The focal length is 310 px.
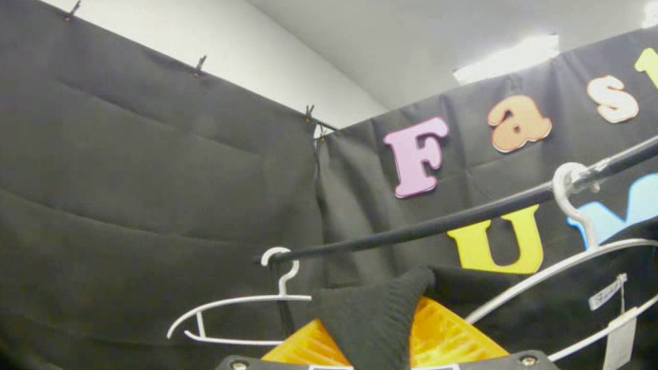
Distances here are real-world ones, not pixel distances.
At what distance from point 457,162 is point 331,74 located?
1.887m

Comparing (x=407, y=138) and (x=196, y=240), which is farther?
(x=407, y=138)

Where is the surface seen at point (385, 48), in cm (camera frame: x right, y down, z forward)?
(51.0, -145.3, 256.1)

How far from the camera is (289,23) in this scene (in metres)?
2.321

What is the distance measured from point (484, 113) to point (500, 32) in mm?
1866

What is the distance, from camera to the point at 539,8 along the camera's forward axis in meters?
1.708

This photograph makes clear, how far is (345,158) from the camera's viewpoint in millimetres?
1420

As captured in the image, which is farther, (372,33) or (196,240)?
(372,33)

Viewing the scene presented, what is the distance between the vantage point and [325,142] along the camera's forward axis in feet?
4.988

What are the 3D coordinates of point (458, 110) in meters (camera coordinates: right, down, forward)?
(0.547, -0.352, 1.170)

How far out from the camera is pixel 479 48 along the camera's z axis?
93.99 inches

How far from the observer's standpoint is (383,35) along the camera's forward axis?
7.848 feet

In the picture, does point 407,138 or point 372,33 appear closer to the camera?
point 407,138

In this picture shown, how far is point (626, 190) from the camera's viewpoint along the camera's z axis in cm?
64.1

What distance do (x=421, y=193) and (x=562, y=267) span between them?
0.971 metres

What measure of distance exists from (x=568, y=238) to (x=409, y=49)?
2.456 meters

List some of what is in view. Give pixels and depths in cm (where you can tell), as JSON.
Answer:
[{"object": "dark rail", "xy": [496, 209], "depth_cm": 27.8}, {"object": "black knit garment", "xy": [372, 323]}, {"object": "empty white hanger", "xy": [239, 308]}]

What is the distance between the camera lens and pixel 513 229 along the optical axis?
86.9 cm
